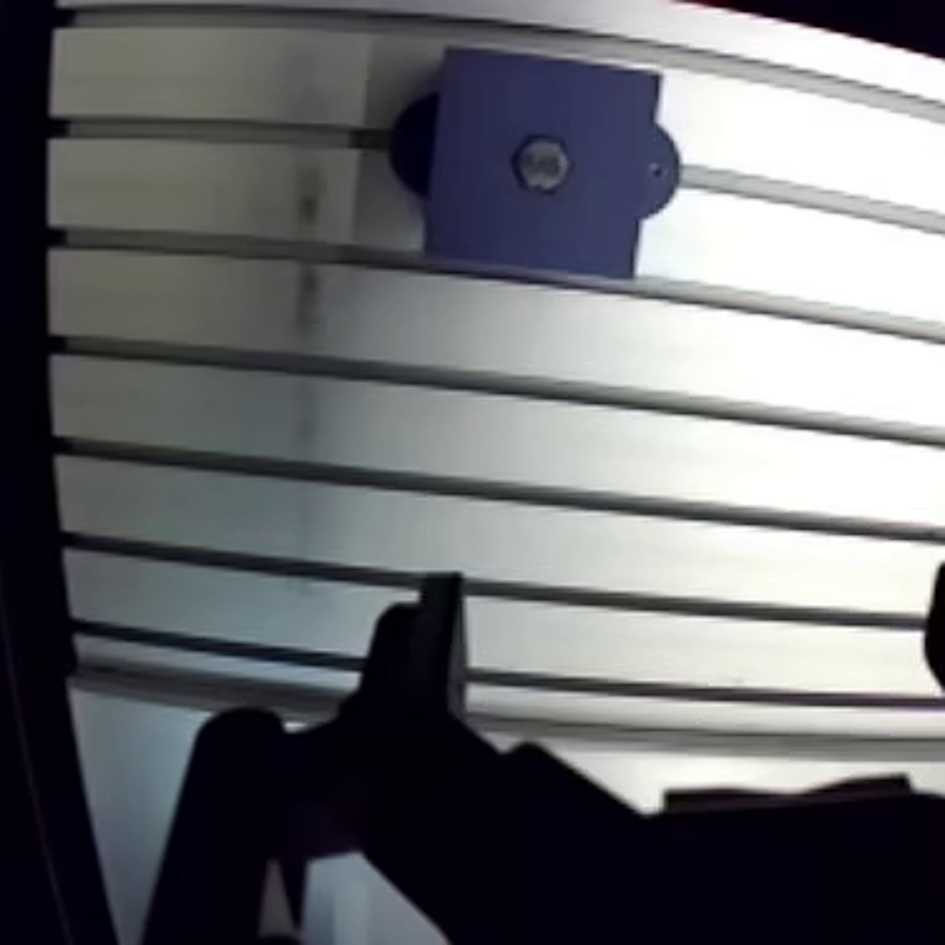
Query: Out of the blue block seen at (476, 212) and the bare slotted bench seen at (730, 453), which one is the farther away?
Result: The bare slotted bench
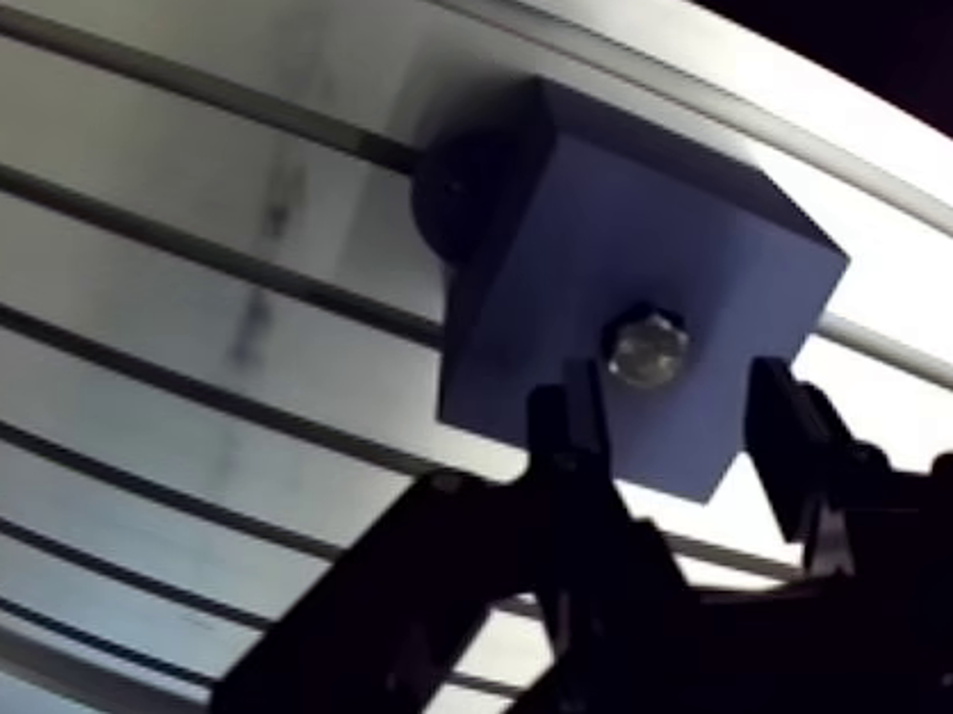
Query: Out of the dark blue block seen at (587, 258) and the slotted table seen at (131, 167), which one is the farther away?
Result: The slotted table
